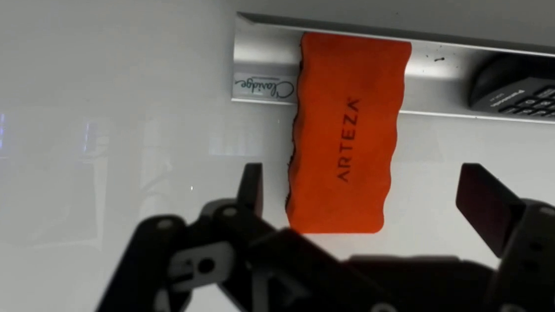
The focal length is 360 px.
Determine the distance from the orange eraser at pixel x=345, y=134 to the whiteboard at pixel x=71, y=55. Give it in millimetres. 168 mm
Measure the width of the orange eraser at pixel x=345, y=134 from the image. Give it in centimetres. 5.5 cm
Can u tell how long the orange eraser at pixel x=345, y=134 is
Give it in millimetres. 106 mm
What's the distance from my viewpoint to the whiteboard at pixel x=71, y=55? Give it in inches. 8.5 in
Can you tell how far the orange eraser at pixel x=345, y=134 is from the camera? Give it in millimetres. 189 mm
